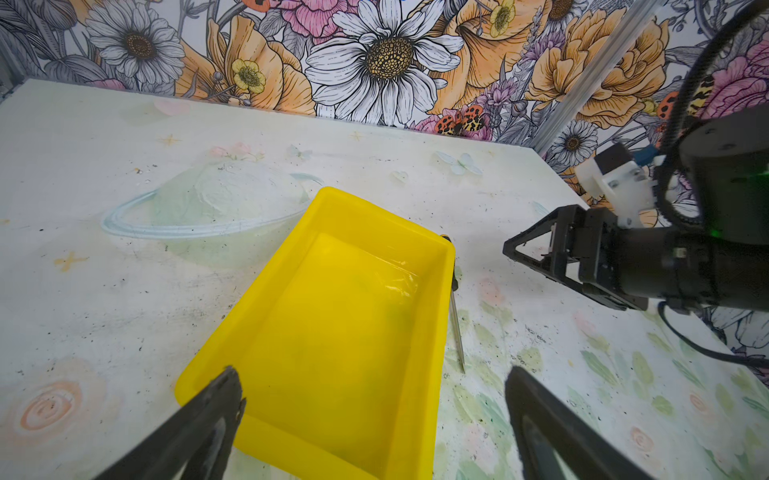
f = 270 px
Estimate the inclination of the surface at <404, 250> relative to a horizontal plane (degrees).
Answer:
89 degrees
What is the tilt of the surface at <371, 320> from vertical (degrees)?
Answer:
87 degrees
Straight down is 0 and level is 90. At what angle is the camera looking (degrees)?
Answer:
45 degrees
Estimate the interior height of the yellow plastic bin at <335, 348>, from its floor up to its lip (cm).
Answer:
7.1 cm
